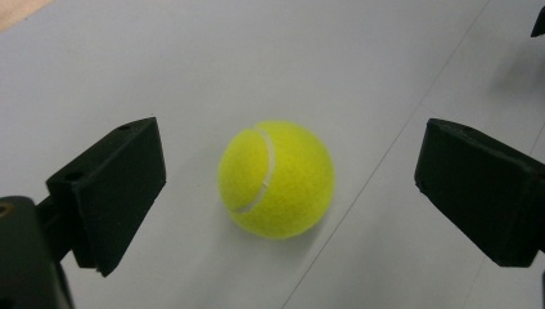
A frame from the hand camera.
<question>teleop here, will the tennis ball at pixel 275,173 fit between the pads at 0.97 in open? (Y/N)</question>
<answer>N</answer>
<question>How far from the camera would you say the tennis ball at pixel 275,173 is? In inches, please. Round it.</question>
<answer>5 in</answer>
